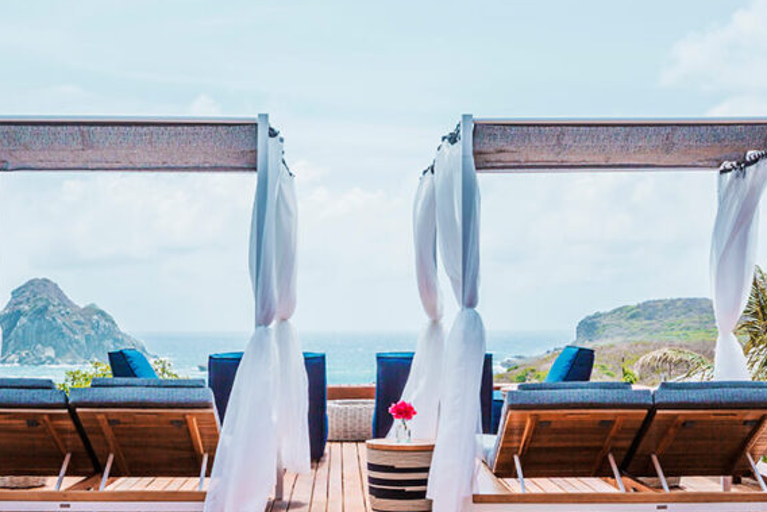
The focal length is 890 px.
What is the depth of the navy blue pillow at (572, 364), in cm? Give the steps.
Edge pixels: (549, 368), (593, 367)
Physical size ≈ 29.4 cm
Size in pixels = √((593 − 549)² + (368 − 367)²) = 44 px
Depth = focal length × physical size / size in pixels = 890 × 29.4 / 44 = 594.7 cm
